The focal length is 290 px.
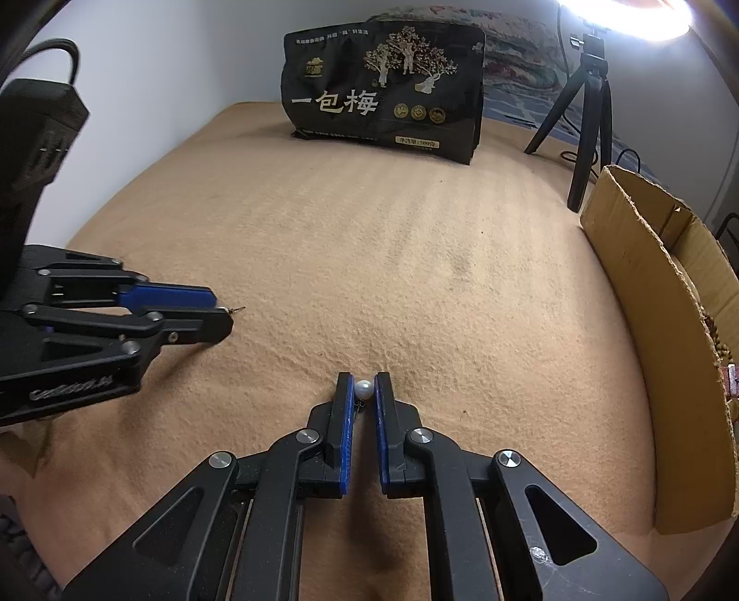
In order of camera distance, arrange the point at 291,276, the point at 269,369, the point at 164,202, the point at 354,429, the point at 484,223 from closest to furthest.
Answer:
the point at 354,429 < the point at 269,369 < the point at 291,276 < the point at 484,223 < the point at 164,202

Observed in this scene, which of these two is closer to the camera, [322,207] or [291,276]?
[291,276]

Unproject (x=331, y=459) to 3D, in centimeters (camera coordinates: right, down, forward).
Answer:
(-0.9, 4.1, 6.8)

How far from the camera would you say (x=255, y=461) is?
6.8 centimetres

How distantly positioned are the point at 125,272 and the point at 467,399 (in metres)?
0.188

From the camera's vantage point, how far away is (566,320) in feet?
0.450

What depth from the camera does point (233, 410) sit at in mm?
119

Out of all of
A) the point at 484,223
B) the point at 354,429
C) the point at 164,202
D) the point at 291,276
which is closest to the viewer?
the point at 354,429

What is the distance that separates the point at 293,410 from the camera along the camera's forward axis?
11.8cm

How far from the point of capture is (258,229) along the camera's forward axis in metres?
0.197

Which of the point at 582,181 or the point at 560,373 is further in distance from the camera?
the point at 582,181

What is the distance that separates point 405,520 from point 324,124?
1.199 feet

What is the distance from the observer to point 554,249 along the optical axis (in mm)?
173

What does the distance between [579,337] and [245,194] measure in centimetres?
28.2

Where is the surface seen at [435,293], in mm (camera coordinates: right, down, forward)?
(39, -8, 153)

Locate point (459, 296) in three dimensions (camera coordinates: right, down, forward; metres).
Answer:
(0.053, -0.006, 0.151)

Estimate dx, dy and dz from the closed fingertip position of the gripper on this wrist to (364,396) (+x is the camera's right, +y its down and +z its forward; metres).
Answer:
(-0.001, 0.001, -0.013)

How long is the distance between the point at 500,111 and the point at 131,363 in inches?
28.25

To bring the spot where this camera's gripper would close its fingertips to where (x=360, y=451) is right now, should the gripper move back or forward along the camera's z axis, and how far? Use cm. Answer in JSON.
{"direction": "back", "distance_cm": 2.3}

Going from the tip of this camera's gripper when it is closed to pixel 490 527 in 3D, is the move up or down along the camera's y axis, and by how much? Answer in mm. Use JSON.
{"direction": "down", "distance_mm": 19}

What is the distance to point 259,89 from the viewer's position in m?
0.495

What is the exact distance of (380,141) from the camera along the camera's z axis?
27.3 cm

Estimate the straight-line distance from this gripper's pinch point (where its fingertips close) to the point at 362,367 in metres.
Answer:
0.009

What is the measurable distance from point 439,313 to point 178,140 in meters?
0.547

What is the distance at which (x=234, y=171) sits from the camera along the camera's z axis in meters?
0.267

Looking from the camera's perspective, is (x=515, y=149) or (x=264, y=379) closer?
(x=264, y=379)
